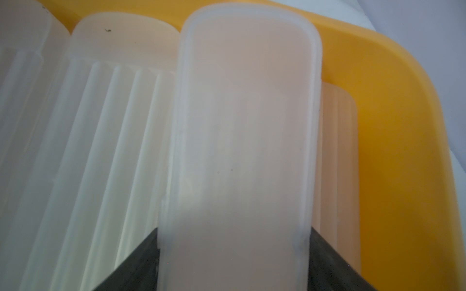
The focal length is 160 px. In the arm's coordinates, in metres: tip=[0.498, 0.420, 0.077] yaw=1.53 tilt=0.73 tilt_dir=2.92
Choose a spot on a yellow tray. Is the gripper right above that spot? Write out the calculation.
Yellow tray: at (411, 243)
Where the gripper would land: (225, 224)
Gap right in the picture: about 0.121 m
Gap up in the picture: about -0.007 m
Picture right, in the arm's axes = (cos(yaw), sin(yaw)) = (cos(1.53), sin(1.53)) = (0.041, 0.999)
Picture up, in the arm's axes = (-sin(yaw), cos(yaw)) = (-0.999, 0.041)
Move = gap right * picture right + gap up * picture up = 0.121 * (0.041, 0.999) + (-0.007) * (-0.999, 0.041) = (0.012, 0.121) m
Goal = tip + move = (0.498, 0.420) + (0.012, 0.121) = (0.510, 0.541) m
Length of the move = sqrt(0.012^2 + 0.121^2) = 0.122 m
Lined up (within 0.02 m)? 0.122 >= 0.02, so no
